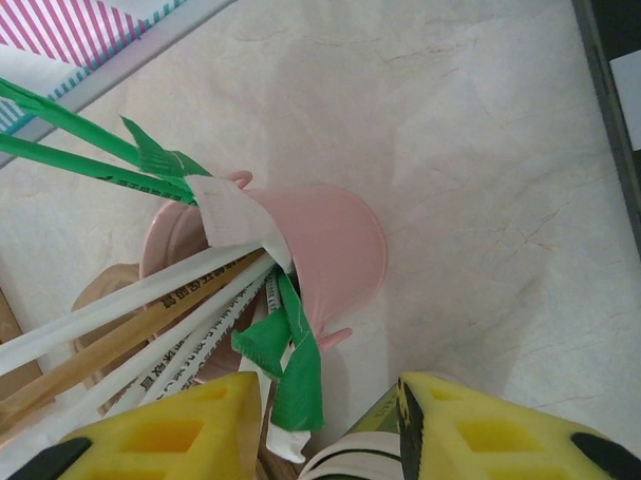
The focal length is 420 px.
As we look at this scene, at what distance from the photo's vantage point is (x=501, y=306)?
24.3cm

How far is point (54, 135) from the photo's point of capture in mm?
405

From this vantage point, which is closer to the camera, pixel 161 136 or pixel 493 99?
pixel 493 99

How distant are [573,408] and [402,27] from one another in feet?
0.798

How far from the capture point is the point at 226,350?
0.684 ft

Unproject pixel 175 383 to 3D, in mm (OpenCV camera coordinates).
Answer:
(-63, 62, 180)

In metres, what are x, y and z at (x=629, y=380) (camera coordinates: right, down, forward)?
(0.165, 0.075, 0.219)

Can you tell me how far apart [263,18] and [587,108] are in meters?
0.214

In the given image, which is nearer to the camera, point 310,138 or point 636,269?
point 636,269

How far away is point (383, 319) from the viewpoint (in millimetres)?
276

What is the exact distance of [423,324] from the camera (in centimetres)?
26.4

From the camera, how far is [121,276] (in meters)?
0.265

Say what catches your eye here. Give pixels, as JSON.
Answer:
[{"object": "green straw wrapper", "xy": [300, 387]}]

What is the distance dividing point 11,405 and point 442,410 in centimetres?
18.0

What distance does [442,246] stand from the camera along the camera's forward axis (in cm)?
25.4

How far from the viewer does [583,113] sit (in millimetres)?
214

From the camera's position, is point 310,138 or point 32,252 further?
point 32,252

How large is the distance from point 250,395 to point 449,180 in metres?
0.200
